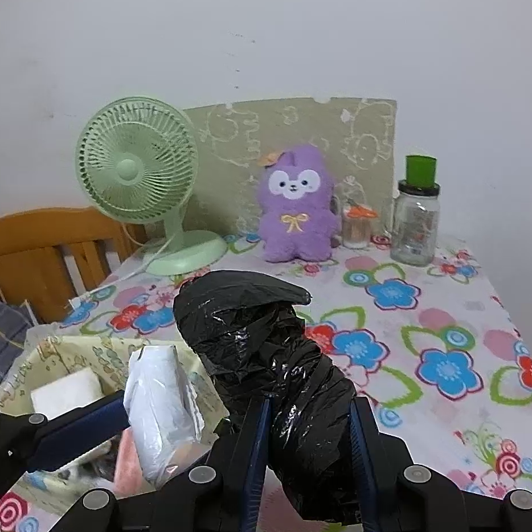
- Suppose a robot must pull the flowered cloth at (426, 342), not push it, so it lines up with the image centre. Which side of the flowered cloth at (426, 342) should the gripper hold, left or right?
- left
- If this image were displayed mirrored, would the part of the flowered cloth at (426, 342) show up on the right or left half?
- left
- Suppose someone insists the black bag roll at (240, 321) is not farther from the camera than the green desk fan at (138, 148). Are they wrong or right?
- right
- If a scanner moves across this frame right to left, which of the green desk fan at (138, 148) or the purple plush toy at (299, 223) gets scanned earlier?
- the purple plush toy
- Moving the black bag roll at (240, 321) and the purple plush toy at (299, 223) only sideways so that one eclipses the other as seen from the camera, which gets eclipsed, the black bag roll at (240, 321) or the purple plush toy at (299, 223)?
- the purple plush toy
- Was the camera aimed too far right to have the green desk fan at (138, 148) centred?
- yes
